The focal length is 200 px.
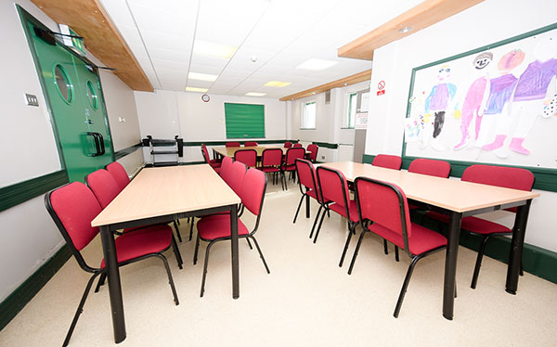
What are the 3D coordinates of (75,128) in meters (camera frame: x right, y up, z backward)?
(-2.57, 0.57, -2.52)

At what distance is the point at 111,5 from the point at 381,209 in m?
3.38

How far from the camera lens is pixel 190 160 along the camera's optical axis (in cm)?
741

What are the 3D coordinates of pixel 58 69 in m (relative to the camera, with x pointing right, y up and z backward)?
(-2.55, 1.21, -2.31)

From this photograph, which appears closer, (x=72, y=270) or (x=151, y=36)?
(x=72, y=270)

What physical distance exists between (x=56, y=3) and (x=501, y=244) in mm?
4982

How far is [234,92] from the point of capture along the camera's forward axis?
6.83m

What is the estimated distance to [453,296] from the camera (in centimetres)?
133

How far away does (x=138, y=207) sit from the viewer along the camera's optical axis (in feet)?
4.17

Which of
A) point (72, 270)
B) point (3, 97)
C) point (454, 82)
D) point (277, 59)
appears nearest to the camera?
point (3, 97)

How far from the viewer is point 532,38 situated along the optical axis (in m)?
1.74

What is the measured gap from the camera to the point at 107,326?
1305 millimetres

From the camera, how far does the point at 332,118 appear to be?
20.2ft

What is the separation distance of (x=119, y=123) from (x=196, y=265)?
4.32 meters

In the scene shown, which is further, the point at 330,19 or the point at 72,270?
the point at 330,19

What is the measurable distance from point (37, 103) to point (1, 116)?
477mm

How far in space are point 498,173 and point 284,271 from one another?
2109mm

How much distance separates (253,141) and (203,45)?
453 centimetres

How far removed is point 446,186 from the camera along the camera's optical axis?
5.48ft

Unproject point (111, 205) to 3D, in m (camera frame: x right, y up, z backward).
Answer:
(-1.09, -0.21, -1.30)

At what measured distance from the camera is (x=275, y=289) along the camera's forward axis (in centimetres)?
161

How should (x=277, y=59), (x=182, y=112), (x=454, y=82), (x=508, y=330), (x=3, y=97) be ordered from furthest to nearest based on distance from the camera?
(x=182, y=112) → (x=277, y=59) → (x=454, y=82) → (x=3, y=97) → (x=508, y=330)

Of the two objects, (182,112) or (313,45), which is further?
(182,112)
